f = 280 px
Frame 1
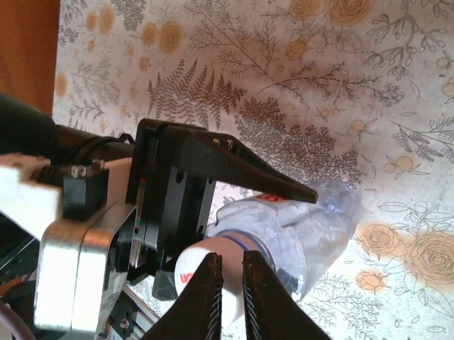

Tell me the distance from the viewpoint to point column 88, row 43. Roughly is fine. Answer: About 452 mm from the camera.
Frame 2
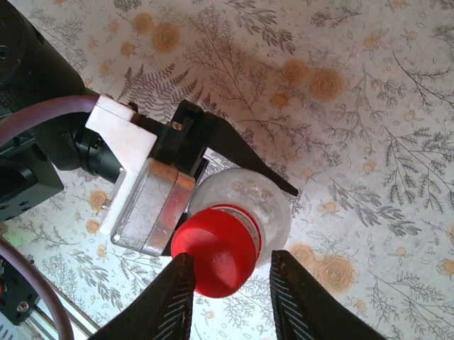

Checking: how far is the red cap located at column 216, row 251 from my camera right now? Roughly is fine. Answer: Roughly 92 mm.
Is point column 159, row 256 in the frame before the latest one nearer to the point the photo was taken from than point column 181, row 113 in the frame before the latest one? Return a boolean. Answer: True
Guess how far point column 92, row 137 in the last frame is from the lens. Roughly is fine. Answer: Its depth is about 182 mm.
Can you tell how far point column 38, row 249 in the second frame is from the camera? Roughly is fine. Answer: Somewhere near 411 mm.
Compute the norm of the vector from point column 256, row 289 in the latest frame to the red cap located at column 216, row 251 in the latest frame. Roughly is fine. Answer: It's about 276 mm.
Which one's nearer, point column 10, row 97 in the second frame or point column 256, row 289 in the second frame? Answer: Pretty sure it's point column 10, row 97 in the second frame.
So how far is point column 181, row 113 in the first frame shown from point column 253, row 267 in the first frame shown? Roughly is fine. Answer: Roughly 299 mm.
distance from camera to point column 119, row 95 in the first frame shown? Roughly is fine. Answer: About 418 mm.
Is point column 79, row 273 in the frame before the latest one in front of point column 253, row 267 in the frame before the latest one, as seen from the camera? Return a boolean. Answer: False
